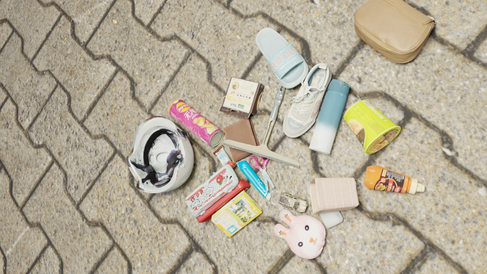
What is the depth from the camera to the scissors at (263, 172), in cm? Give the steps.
Opposite edges: (252, 155), (274, 188)
Actual size parallel to the image plane ≈ 12.6 cm
Apparent size = sqrt((274 - 252)^2 + (188 - 155)^2) = 40 px
Focal length ≈ 350 px
Depth = focal length * actual size / apparent size = 350 * 12.6 / 40 = 110.2 cm
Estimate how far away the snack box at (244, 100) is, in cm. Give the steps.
Opposite edges: (247, 80), (236, 116)
Actual size parallel to the image plane ≈ 12.4 cm
Apparent size = sqrt((247 - 236)^2 + (116 - 80)^2) = 38 px
Depth = focal length * actual size / apparent size = 350 * 12.4 / 38 = 114.2 cm
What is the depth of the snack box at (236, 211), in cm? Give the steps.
Opposite edges: (219, 228), (254, 200)
Actual size parallel to the image plane ≈ 14.1 cm
Apparent size = sqrt((254 - 219)^2 + (228 - 200)^2) = 45 px
Depth = focal length * actual size / apparent size = 350 * 14.1 / 45 = 109.7 cm
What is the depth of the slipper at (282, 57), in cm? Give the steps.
Opposite edges: (265, 27), (299, 83)
Actual size parallel to the image plane ≈ 20.8 cm
Apparent size = sqrt((299 - 265)^2 + (83 - 27)^2) = 66 px
Depth = focal length * actual size / apparent size = 350 * 20.8 / 66 = 110.3 cm
